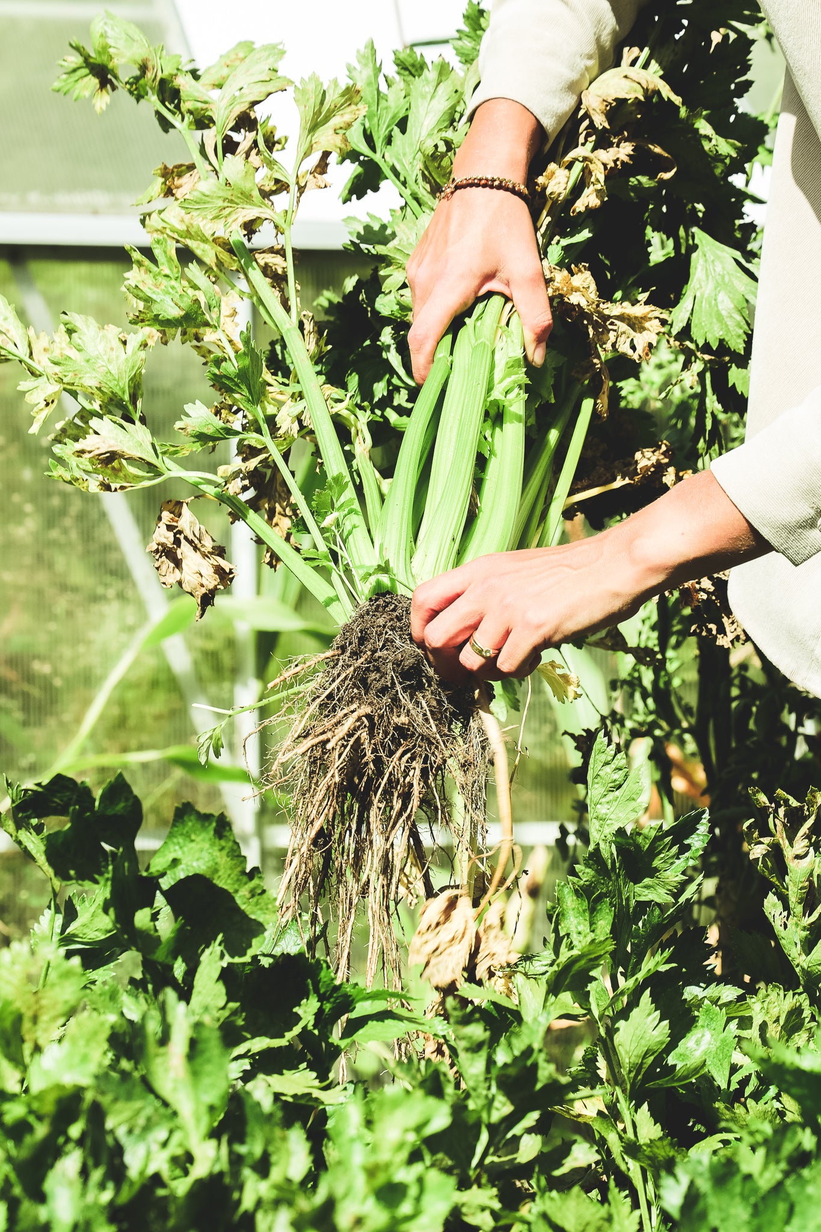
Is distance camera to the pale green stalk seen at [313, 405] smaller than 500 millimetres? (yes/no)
No
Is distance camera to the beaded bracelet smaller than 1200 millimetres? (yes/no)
Yes
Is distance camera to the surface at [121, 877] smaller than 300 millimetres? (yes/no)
No
